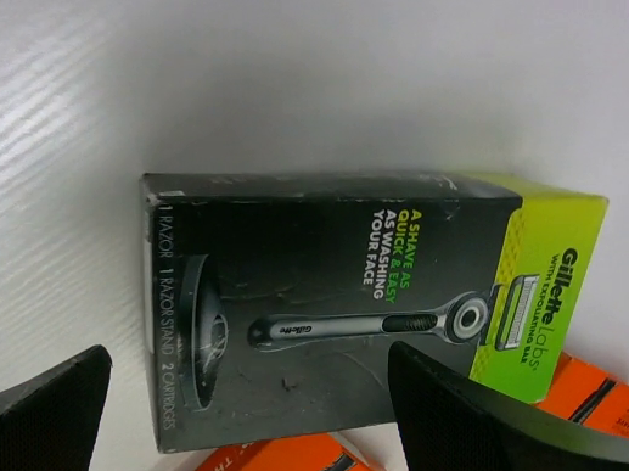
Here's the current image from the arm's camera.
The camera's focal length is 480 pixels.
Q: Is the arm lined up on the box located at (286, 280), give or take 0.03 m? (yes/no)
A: yes
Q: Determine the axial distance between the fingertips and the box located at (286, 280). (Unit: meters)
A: about 0.027 m
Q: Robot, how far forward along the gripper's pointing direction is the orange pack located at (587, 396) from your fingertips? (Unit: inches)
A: about 1.9 in
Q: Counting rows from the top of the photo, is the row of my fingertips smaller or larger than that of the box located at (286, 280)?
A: larger
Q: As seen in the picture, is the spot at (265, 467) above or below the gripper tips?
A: below
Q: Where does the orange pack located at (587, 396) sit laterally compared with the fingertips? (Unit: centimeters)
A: 20.0 cm to the right
